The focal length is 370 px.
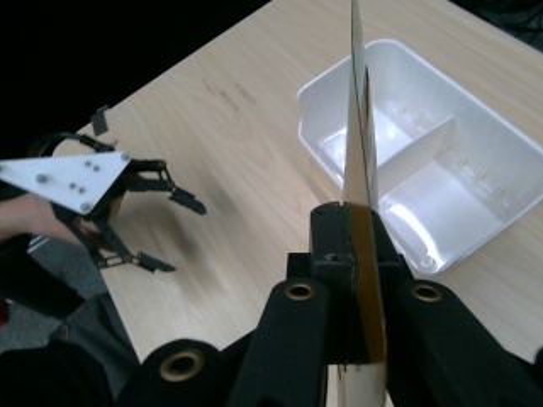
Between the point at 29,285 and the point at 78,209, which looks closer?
the point at 78,209

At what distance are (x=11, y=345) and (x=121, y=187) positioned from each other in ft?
3.864

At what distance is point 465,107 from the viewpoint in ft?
1.121

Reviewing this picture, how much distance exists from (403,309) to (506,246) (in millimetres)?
356

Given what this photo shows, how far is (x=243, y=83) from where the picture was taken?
543 mm

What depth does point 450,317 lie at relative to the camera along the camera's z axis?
0.198ft

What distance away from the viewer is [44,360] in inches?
19.44

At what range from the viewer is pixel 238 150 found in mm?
494

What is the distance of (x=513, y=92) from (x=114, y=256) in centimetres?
48.8

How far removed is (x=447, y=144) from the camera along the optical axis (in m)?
0.390

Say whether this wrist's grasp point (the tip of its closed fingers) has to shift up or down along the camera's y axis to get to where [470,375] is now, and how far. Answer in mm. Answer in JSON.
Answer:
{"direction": "down", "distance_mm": 17}

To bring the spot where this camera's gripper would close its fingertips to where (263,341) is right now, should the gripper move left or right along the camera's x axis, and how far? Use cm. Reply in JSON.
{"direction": "left", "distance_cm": 2.0}

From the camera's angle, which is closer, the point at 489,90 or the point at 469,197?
the point at 469,197

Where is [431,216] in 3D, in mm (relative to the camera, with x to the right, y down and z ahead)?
(173, 14, 383)

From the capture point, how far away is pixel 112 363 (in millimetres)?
490

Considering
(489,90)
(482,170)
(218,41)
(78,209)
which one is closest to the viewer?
(78,209)

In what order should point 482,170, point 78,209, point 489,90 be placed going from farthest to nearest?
1. point 489,90
2. point 482,170
3. point 78,209

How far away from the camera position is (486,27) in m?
0.470

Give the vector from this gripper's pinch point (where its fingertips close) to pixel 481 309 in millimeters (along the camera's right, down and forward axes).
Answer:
(181, 95, 223)

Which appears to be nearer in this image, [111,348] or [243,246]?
[243,246]

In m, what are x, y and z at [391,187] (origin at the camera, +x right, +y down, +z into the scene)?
(0.134, -0.018, 0.403)

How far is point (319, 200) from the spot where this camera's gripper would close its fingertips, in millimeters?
321

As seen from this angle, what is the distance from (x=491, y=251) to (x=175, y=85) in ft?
1.605

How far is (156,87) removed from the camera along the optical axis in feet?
1.934

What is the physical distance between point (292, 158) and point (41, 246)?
1268 millimetres

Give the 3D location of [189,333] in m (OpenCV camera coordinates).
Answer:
(-0.087, 0.140, 0.406)

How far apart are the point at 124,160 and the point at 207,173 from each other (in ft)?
0.561
